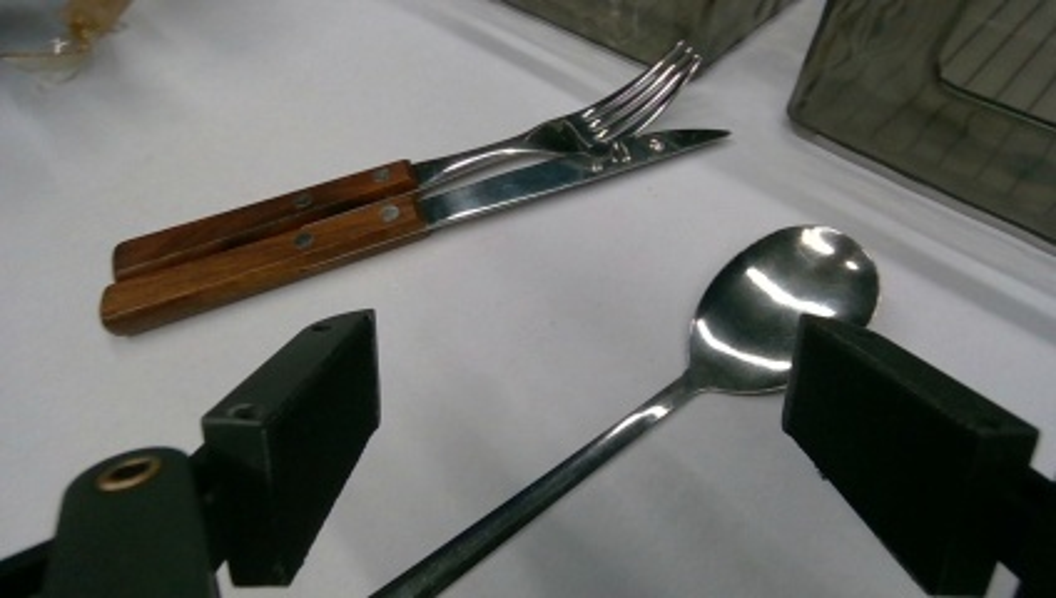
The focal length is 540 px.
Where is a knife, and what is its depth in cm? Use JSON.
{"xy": [170, 292], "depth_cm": 15.6}
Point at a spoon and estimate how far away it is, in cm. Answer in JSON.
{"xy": [805, 272], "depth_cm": 13.2}
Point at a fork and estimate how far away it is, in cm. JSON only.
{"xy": [581, 130], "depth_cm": 18.9}
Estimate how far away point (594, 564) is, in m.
0.12
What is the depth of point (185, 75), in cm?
24.1
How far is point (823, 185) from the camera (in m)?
0.17
